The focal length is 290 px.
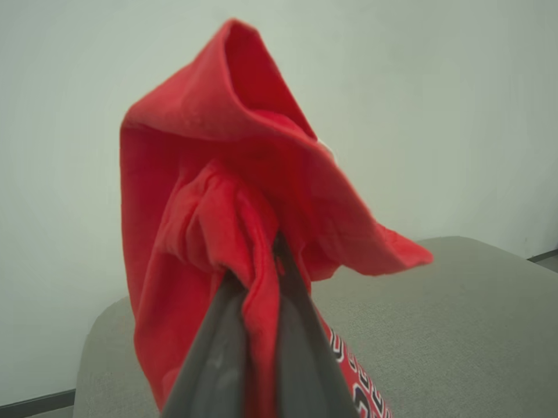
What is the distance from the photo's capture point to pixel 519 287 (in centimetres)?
57.3

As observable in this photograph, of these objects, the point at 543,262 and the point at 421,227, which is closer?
the point at 421,227

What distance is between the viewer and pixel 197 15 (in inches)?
18.60

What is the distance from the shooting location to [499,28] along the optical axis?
0.701 meters

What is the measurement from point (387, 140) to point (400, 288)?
0.344 meters

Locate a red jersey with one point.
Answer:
[227,232]

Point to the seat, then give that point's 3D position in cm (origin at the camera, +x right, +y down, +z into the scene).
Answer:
(483, 325), at (34.7, 19.7, 46.4)

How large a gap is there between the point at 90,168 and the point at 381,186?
2.120 ft

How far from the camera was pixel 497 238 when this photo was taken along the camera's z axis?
110.1 centimetres

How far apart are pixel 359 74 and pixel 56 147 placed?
57.7 cm

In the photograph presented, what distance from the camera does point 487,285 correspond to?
576 millimetres

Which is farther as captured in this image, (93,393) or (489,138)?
(489,138)

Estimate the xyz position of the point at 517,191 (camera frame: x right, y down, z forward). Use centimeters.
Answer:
(84.6, -6.4, 100.6)

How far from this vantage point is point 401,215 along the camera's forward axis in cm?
82.4

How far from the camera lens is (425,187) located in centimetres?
81.1

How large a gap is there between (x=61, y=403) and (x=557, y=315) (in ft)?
3.501

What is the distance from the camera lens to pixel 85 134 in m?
0.479

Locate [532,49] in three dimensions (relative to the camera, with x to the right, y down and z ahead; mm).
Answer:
(684, -433, 772)

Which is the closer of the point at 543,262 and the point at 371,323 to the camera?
the point at 371,323
